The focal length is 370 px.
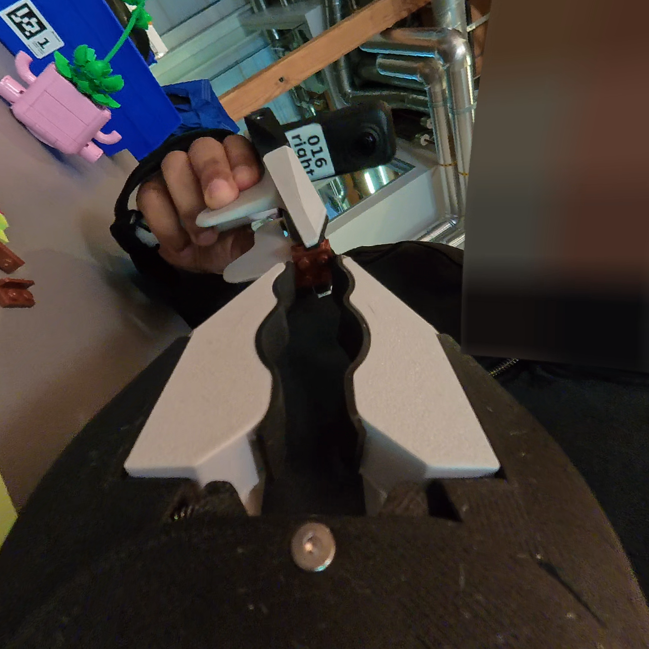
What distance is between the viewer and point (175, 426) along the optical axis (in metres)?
0.072

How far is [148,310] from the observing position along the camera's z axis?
0.941 feet

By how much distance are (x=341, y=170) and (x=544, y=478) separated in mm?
255

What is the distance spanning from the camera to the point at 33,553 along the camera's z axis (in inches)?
2.16

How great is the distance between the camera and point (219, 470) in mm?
67

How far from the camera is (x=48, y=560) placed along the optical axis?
0.178ft

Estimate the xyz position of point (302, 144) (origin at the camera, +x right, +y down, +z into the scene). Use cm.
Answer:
(-1.7, -13.6, 26.2)

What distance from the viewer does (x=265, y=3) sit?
177.24 inches

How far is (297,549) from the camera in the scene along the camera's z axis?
0.174 feet

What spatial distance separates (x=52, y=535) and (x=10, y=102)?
0.347m

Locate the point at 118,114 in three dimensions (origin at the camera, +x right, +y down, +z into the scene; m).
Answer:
(-0.238, -0.244, 0.399)

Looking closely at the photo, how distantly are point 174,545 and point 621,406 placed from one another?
0.260 metres

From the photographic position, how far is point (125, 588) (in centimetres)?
4.8

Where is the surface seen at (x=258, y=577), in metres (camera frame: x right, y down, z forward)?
(-0.009, 0.032, 0.050)

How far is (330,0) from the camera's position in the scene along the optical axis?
124.35 inches
